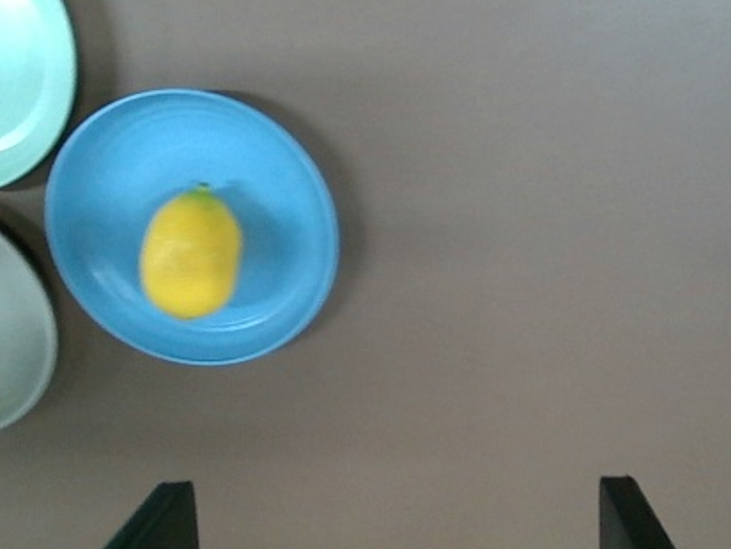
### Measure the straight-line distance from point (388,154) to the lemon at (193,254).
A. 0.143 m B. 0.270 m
A.

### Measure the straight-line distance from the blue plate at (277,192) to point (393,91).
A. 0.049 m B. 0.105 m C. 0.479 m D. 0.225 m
B.

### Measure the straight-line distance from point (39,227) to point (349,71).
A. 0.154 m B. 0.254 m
B.

